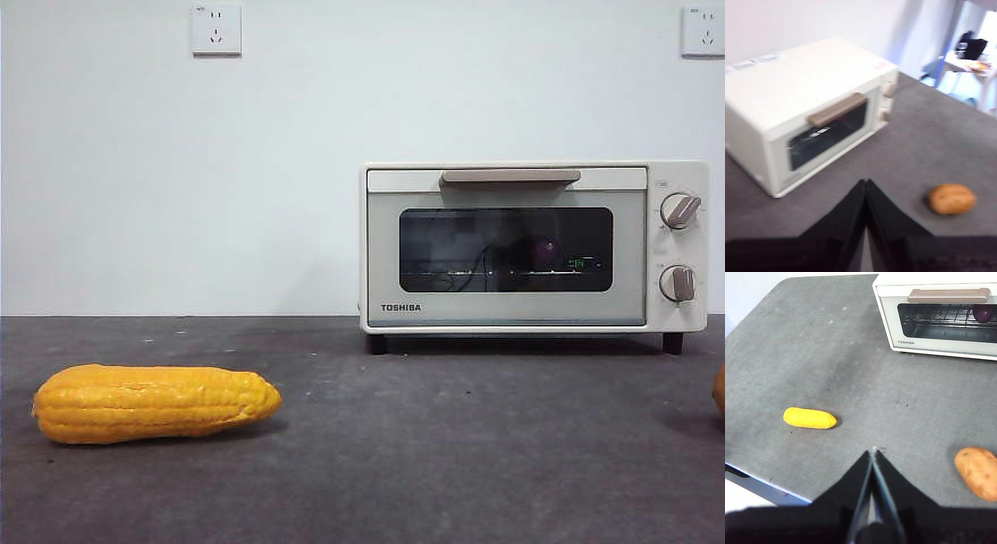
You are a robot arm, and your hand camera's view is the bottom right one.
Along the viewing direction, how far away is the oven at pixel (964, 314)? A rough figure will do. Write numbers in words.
Forty-seven centimetres.

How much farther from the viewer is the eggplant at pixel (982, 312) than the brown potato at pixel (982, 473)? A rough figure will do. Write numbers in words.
Eight centimetres.

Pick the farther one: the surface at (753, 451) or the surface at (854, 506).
The surface at (753, 451).

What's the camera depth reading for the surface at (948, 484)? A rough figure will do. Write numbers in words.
Forty-three centimetres.

